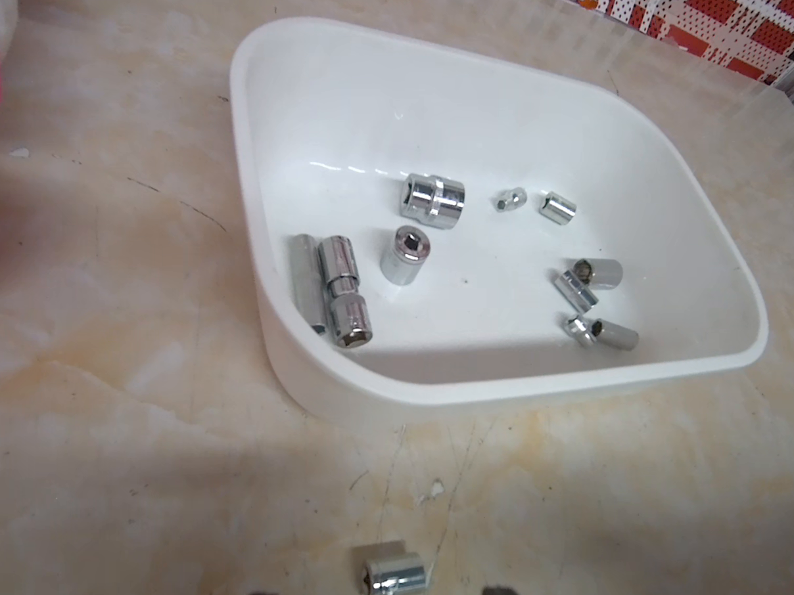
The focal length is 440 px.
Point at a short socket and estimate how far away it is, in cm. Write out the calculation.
Location: (431, 201)
Edges: (401, 192), (463, 208)
Size in pixels = √((463 - 401)² + (208 - 192)²) = 64 px
Physical size ≈ 3.4 cm
Depth = focal length · physical size / size in pixels = 440 · 3.4 / 64 = 23.4 cm
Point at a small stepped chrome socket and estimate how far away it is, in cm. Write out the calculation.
Location: (348, 308)
Edges: (332, 236), (355, 347)
Size in pixels = √((355 - 332)² + (347 - 236)²) = 113 px
Physical size ≈ 5.0 cm
Depth = focal length · physical size / size in pixels = 440 · 5.0 / 113 = 19.5 cm
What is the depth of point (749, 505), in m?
0.253
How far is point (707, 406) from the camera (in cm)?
27.6
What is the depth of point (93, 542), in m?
0.142
